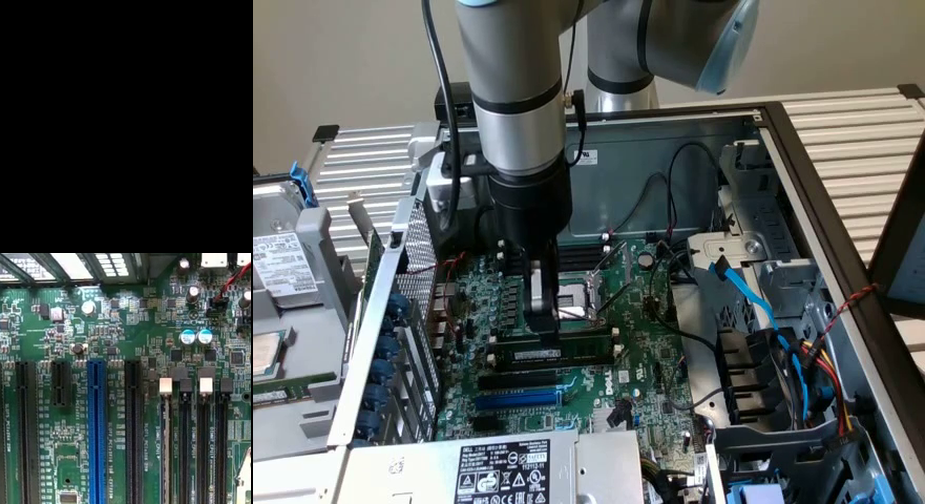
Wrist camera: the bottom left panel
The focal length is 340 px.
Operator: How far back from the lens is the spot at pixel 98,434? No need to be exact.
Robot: 0.18 m
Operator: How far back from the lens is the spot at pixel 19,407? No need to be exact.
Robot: 0.20 m
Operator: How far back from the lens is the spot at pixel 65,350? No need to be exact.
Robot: 0.20 m
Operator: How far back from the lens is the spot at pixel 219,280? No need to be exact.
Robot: 0.19 m
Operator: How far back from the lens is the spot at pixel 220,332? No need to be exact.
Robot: 0.19 m
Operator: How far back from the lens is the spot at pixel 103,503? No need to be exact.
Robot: 0.19 m
